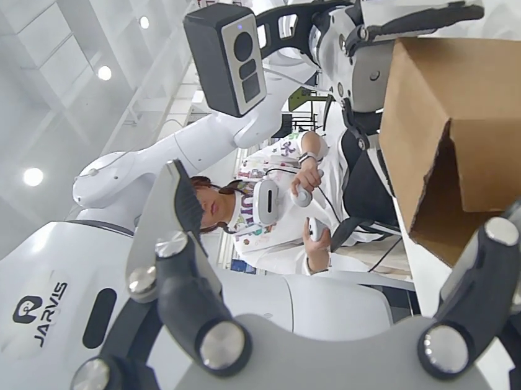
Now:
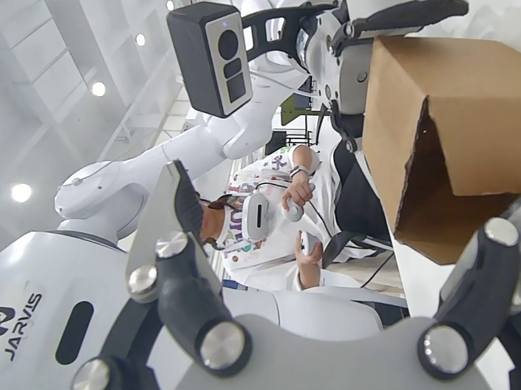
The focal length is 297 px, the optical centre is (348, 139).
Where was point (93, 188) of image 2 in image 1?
[109, 178]
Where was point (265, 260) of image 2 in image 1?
[276, 243]
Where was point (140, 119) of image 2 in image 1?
[147, 103]
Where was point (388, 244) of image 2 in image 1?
[395, 230]
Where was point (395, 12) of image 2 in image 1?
[410, 20]
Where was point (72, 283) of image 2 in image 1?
[95, 271]
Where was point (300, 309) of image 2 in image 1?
[310, 294]
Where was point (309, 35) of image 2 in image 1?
[321, 32]
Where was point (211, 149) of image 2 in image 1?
[223, 139]
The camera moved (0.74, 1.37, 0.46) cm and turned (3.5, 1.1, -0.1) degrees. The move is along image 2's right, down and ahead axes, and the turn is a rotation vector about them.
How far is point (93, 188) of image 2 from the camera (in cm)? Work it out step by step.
In image 1: (109, 178)
Lens distortion: too large to triangulate
Depth: about 48.3 cm
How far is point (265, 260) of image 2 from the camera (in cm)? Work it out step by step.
In image 1: (276, 243)
Lens distortion: small
Corrected for the turn = (276, 243) rotated by (-3.5, -1.1, 0.1) degrees = (268, 264)
Parallax in y = 264 - 260 = 4 px, too small to triangulate
Depth: about 96.4 cm
